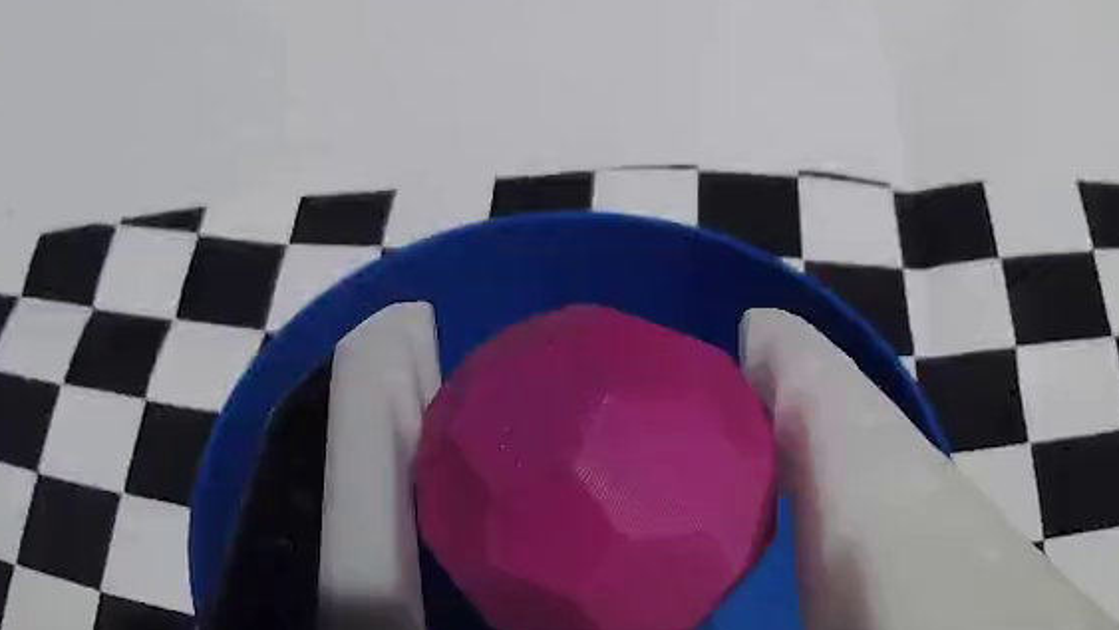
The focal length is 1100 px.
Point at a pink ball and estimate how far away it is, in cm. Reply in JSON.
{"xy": [593, 472], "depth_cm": 8.2}
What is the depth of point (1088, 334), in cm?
18.6
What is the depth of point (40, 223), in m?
0.208
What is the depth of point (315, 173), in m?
0.219
